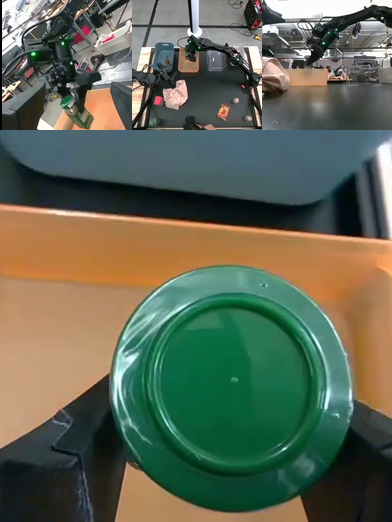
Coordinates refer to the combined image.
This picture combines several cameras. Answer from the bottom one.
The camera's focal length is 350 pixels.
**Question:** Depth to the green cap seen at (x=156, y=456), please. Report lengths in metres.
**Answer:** 0.063 m

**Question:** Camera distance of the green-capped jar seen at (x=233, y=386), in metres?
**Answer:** 0.065 m

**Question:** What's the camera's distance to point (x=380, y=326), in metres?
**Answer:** 0.222 m

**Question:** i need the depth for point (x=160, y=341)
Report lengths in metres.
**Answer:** 0.065 m

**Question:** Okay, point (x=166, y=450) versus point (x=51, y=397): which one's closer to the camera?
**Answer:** Point (x=166, y=450)

